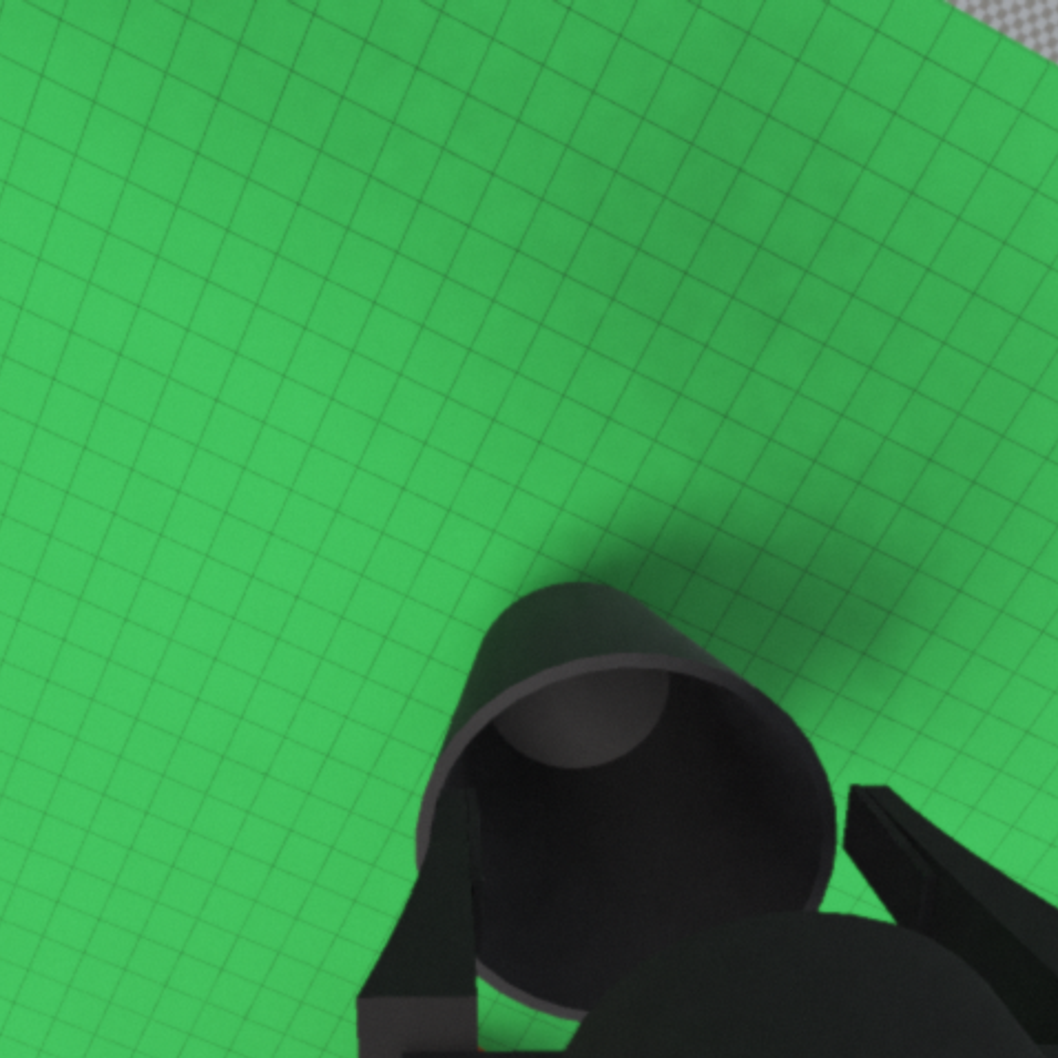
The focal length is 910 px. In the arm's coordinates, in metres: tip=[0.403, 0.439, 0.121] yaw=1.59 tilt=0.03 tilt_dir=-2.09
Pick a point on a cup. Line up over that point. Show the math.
Cup: at (623, 795)
Going straight down, the gripper lands at: (599, 657)
Gap right in the picture ≈ 0.006 m
Gap up in the picture ≈ -0.035 m
Picture right, in the arm's axes = (cos(yaw), sin(yaw)) = (cos(1.59), sin(1.59)) = (-0.019, 1.000)
Picture up, in the arm's axes = (-sin(yaw), cos(yaw)) = (-1.000, -0.019)
Move = gap right × picture right + gap up × picture up = 0.006 × (-0.019, 1.000) + (-0.035) × (-1.000, -0.019) = (0.035, 0.007) m
New position = tip + move = (0.403, 0.439) + (0.035, 0.007) = (0.438, 0.446) m
Length of the move = √(0.035² + 0.007²) = 0.036 m
Lined up before the move (within 0.02 m)? 0.036 ≥ 0.02, so no
